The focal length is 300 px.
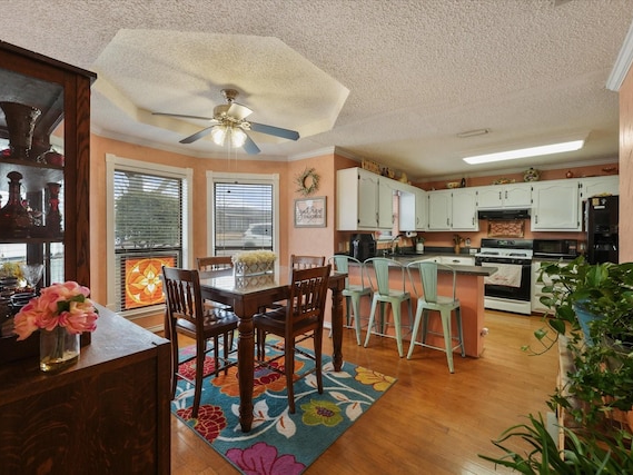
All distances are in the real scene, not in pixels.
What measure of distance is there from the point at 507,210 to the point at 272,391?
15.7 feet

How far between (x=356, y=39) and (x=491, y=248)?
4.72 meters

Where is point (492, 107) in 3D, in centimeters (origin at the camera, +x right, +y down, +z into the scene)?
(155, -116, 274)

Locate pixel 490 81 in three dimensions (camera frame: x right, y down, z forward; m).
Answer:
(1.27, -1.15, 2.28)

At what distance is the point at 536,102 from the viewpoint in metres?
2.65

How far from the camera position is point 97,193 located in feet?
10.1

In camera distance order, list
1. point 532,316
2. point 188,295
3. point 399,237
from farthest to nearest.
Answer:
point 399,237
point 532,316
point 188,295

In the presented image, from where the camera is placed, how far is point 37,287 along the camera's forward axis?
1.07 meters

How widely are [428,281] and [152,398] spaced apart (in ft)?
8.23

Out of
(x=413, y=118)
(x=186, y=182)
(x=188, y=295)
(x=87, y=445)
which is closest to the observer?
(x=87, y=445)

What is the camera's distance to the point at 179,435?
6.01 ft

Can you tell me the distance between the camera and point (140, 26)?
1.59m

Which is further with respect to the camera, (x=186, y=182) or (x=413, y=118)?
(x=186, y=182)

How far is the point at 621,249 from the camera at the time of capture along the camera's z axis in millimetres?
2158

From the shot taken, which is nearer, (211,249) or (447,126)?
(447,126)

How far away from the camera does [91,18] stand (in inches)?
59.7

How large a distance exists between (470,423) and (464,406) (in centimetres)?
20

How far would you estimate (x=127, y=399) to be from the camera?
3.11 ft

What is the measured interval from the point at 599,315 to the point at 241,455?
1.77m

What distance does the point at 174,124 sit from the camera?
3151 mm

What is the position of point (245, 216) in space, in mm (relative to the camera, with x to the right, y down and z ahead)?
(-1020, -301, 4190)

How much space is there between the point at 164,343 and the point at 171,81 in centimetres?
217

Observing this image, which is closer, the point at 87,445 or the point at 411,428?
the point at 87,445
